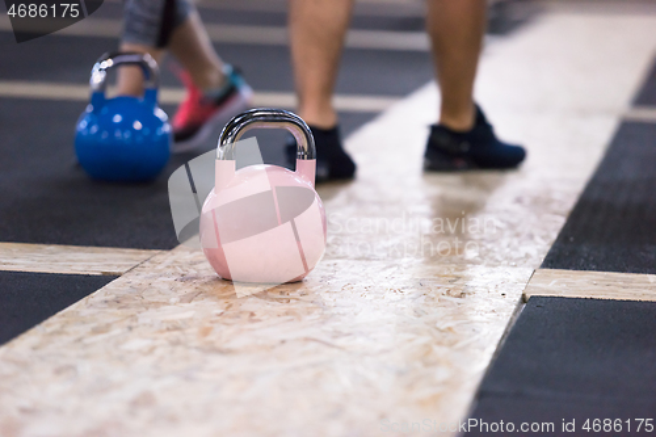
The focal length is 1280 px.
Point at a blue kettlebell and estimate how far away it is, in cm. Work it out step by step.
Pixel: (123, 126)
Opposite edges: (121, 180), (126, 53)
Size in the image = sqrt((126 - 121)^2 + (180 - 53)^2) = 127 px
True size ≈ 27.1 cm
Distance from the camera = focal length * true size / size in the image = 1280 * 27.1 / 127 = 273.1 cm
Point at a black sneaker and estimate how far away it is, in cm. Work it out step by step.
Pixel: (470, 148)
Opposite edges: (427, 148), (525, 151)
Size in the image = sqrt((525 - 427)^2 + (151 - 148)^2) = 98 px
True size ≈ 22.6 cm
Distance from the camera = focal length * true size / size in the image = 1280 * 22.6 / 98 = 295.2 cm
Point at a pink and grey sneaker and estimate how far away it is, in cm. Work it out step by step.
Pixel: (207, 110)
Opposite edges: (172, 147), (244, 80)
Size in the image = sqrt((244 - 172)^2 + (147 - 80)^2) = 98 px
True size ≈ 25.0 cm
Distance from the camera = focal length * true size / size in the image = 1280 * 25.0 / 98 = 326.5 cm
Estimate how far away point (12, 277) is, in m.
2.18
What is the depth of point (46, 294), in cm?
211.1
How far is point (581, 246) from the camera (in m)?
2.40
